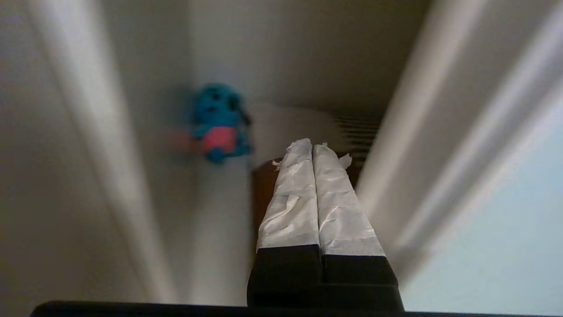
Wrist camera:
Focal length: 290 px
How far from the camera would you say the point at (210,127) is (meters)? 0.627m
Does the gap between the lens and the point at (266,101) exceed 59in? no
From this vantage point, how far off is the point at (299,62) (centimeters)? 68.2cm
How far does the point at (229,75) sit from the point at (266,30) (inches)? 5.3in
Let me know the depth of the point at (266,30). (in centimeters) 62.9cm
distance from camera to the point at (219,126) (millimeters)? 631mm
